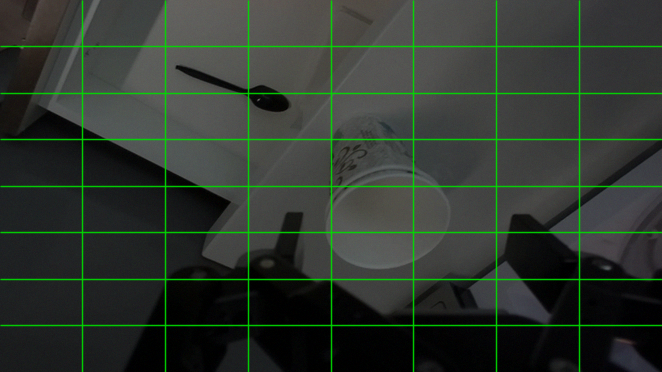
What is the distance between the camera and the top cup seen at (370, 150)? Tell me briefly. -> 27.7 cm.
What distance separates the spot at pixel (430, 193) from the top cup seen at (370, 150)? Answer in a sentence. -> They're about 5.3 cm apart.
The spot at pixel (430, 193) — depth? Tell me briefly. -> Approximately 26.4 cm.
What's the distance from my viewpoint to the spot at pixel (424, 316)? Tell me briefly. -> Close to 9.5 cm.
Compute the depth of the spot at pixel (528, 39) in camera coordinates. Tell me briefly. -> Maybe 32.6 cm.
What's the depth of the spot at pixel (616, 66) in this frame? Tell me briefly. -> Around 34.6 cm.
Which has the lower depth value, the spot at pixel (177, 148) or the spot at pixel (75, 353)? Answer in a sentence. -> The spot at pixel (75, 353) is in front.
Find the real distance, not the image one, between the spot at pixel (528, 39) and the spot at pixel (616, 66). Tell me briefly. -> Best guess: 9.4 cm.
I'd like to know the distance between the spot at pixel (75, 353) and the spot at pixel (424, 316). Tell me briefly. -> roughly 32.8 cm
